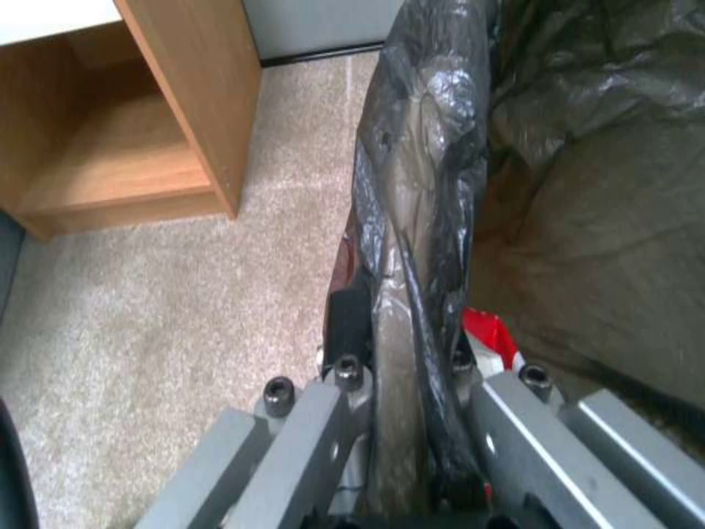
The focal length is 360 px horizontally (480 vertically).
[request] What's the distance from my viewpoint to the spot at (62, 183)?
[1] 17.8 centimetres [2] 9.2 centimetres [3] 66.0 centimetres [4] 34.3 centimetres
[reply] 3
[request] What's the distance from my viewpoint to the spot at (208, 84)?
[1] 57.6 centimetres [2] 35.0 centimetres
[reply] 1
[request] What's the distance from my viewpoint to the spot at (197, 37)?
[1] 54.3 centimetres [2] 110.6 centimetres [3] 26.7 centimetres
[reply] 1
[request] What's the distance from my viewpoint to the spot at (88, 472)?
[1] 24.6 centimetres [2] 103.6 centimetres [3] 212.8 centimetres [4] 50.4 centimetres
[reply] 4
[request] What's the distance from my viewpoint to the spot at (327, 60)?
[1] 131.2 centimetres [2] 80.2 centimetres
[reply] 2
